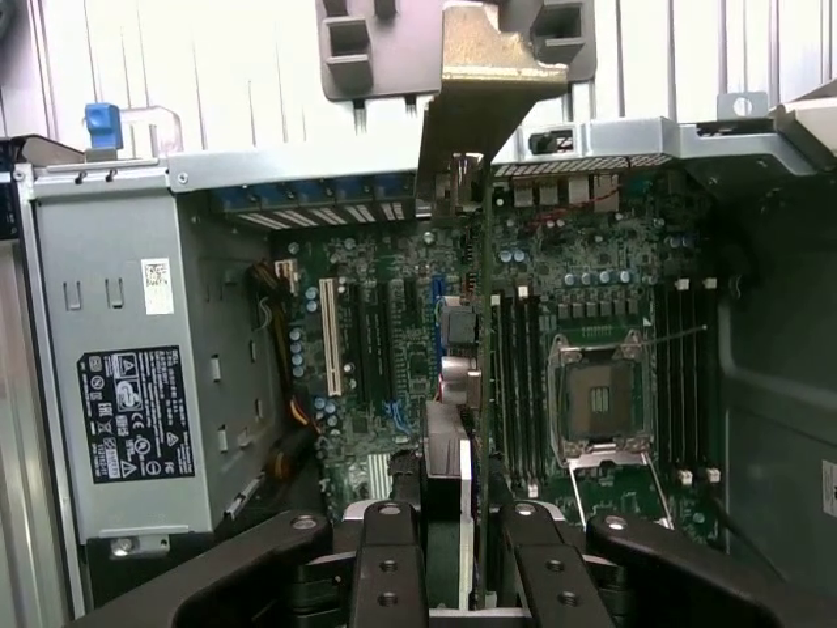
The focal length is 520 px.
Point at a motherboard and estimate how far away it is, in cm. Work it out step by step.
Location: (603, 284)
Endpoints: (293, 370), (715, 355)
Size in pixels = √((715 − 293)² + (370 − 355)²) = 422 px
True size ≈ 31.9 cm
Distance = focal length × true size ÷ size in pixels = 520 × 31.9 ÷ 422 = 39.3 cm
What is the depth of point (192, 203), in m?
0.255
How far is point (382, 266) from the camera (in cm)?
38.5
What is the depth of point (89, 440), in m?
0.247
